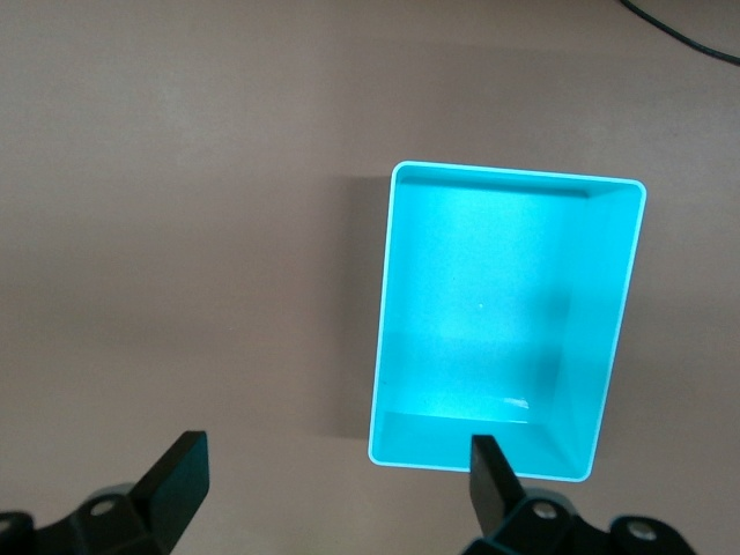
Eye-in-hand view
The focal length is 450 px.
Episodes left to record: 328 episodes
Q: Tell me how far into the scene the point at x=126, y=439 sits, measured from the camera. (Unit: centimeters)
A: 59.9
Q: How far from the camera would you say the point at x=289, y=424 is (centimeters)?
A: 58.6
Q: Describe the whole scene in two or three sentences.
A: An empty, bright blue rectangular container sits on a plain greyish-brown surface, seen from above. Two black gripper fingers reach in from the bottom edge, one of them overlapping the container's near rim. A black cable crosses the top right corner.
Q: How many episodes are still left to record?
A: 328 episodes
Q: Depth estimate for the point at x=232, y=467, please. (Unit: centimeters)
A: 60.3
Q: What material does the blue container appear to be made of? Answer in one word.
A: Plastic
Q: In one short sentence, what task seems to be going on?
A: The gripper seems to be positioned at the container's rim, perhaps to grasp or move it, though the photo alone doesn't make the task certain.
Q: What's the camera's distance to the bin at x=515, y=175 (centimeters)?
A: 43.0
